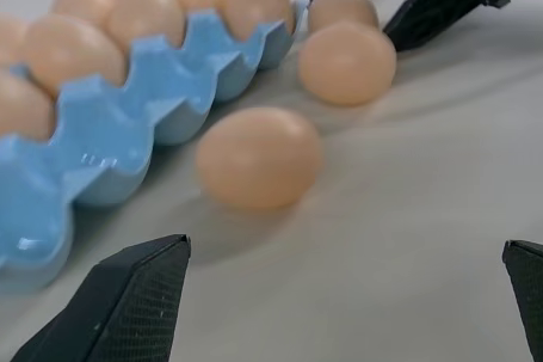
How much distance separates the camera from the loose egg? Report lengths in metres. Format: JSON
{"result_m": 0.170}
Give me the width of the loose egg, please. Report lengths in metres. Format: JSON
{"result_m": 0.048}
